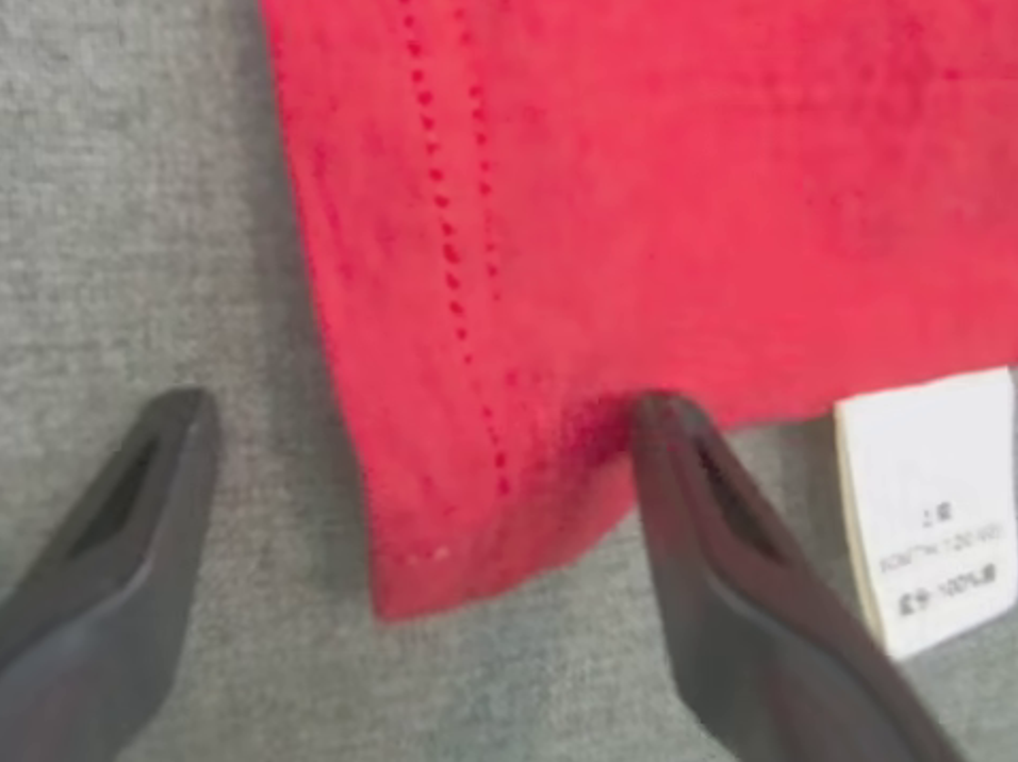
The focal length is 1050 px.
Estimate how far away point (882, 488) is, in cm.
12.4
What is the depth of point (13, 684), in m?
0.072
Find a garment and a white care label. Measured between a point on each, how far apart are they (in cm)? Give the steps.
Garment: pixel (842, 18), depth ≈ 11.3 cm
White care label: pixel (933, 507), depth ≈ 12.8 cm
Difference across the image ≈ 5.8 cm
Depth difference = 12.8 - 11.3 = 1.5 cm
Straight-line distance = √(difference across the image² + depth difference²) = √(5.8² + 1.5²) = 6.0 cm
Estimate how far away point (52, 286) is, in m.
0.092
